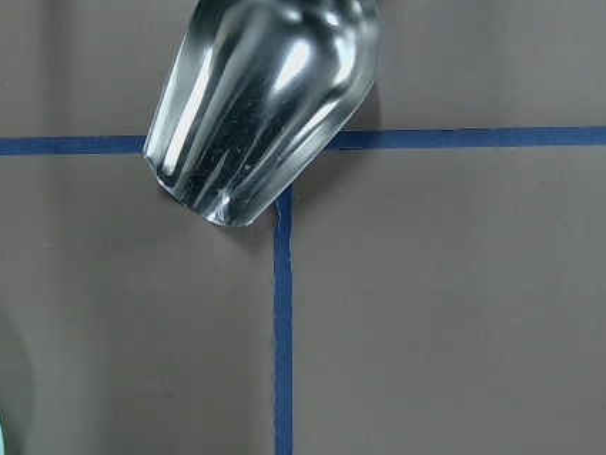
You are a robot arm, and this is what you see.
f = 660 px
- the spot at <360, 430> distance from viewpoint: 35.9 cm.
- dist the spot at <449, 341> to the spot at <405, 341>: 2.3 cm.
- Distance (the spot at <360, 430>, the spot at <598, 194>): 17.7 cm.
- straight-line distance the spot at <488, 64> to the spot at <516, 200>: 7.4 cm.
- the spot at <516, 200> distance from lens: 35.6 cm.
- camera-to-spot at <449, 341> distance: 35.7 cm.
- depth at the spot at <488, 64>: 35.7 cm.
